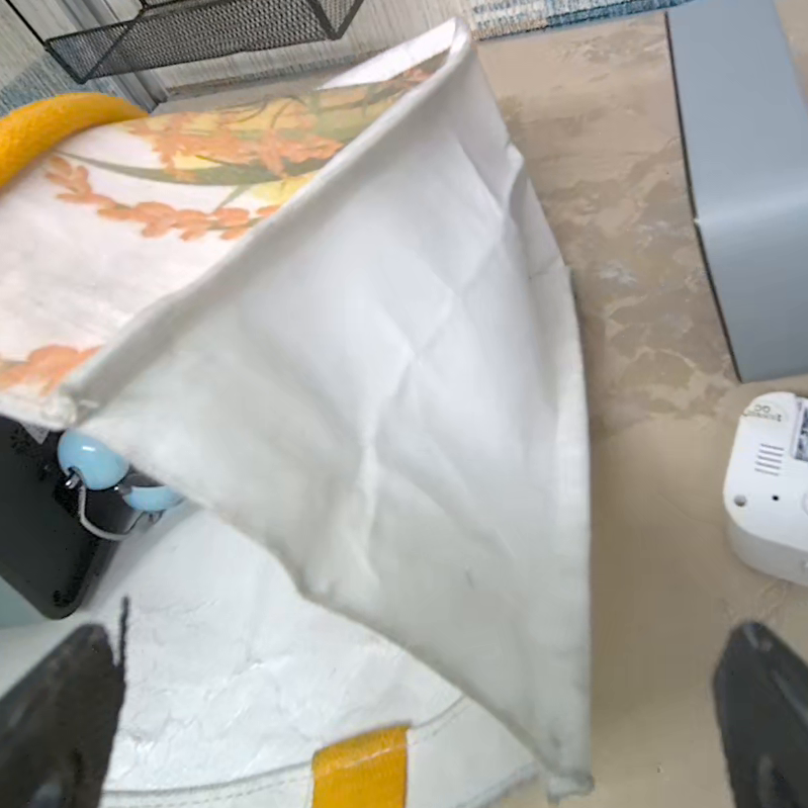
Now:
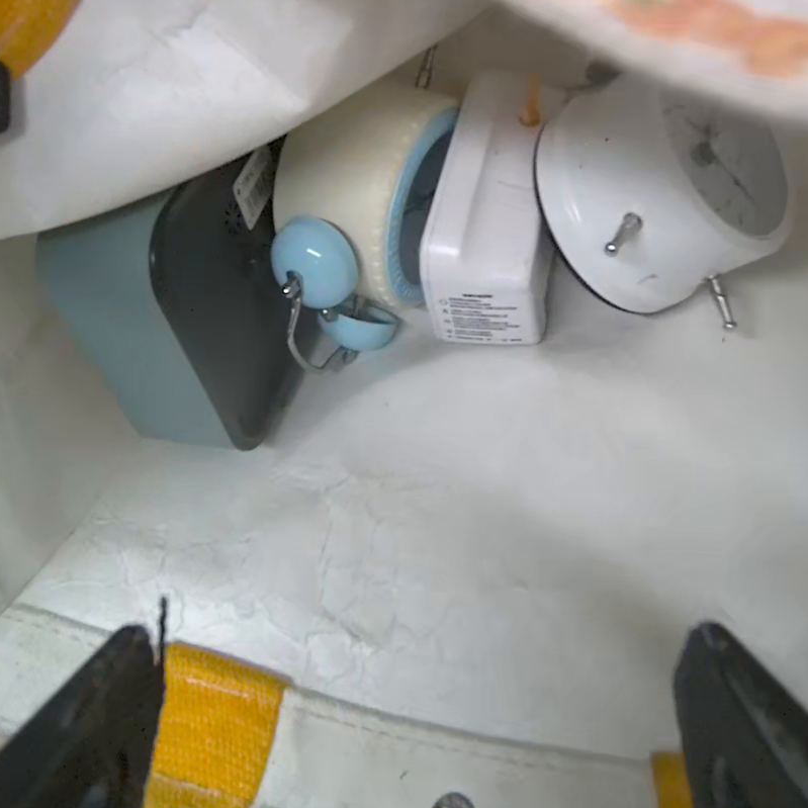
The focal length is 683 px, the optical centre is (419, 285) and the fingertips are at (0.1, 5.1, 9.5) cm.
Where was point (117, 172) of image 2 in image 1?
out of view
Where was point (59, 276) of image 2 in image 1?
out of view
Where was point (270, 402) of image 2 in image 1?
[84, 573]
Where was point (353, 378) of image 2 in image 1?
[155, 535]
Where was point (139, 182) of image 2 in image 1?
out of view
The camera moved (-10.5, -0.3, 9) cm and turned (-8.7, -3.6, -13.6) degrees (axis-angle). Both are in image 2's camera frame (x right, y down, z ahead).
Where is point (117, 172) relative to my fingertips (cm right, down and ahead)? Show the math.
Same point in image 1: out of view, so can't triangulate
Estimated depth ≈ 17.9 cm
Right of the camera ≈ -7.9 cm
Down from the camera ≈ -2.8 cm
Offset = (right, down, depth) - fingertips = (-7.9, -2.8, 17.9) - (0.1, 5.1, 9.5) = (-8.0, -7.9, 8.4) cm
Is that point where the fingertips would close? no
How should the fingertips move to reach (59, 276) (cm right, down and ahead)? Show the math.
Same point in image 1: out of view, so can't triangulate
Estimated depth ≈ 20.0 cm
Right of the camera = (x - centre x) × depth / focal length = (59 - 419) × 20.0 / 683 = -10.5 cm
Down from the camera = (y - centre y) × depth / focal length = (276 - 285) × 20.0 / 683 = -0.3 cm
Offset = (right, down, depth) - fingertips = (-10.5, -0.3, 20.0) - (0.1, 5.1, 9.5) = (-10.6, -5.4, 10.5) cm
Is that point where the fingertips would close? no
